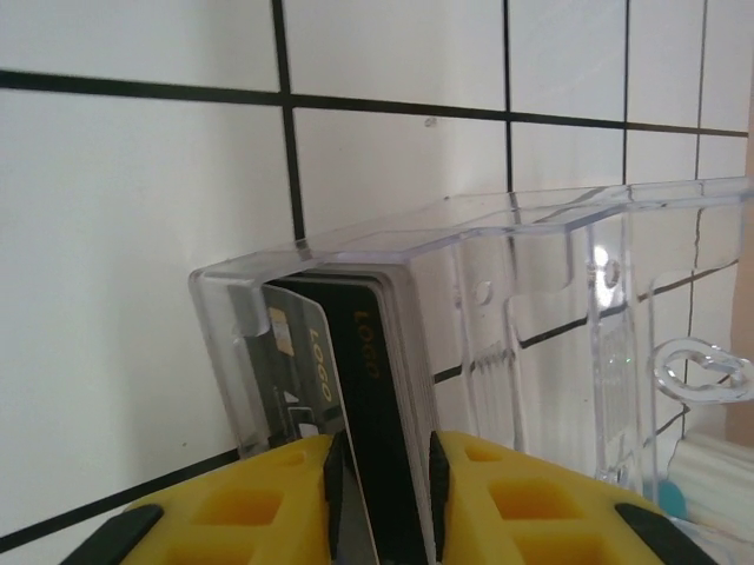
Judging by eye, the black VIP card at 349,303 is 9 cm from the camera.
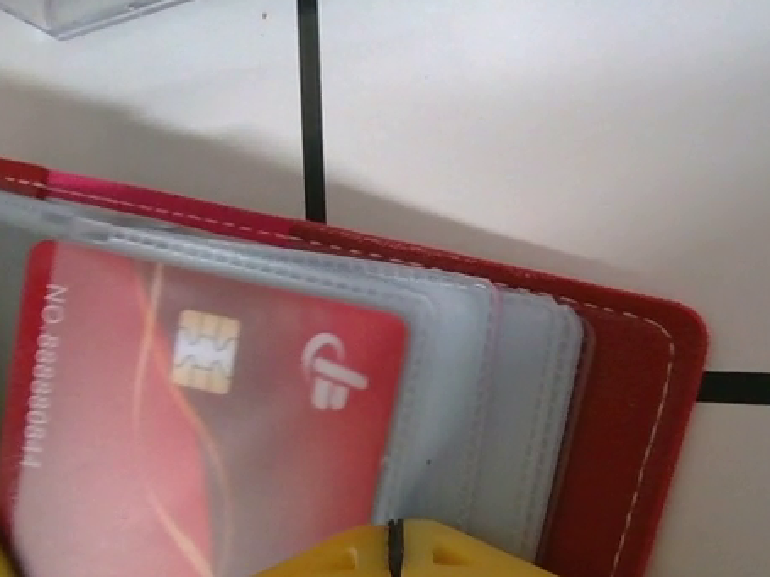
Judging by eye, the red VIP card is 9 cm from the camera.
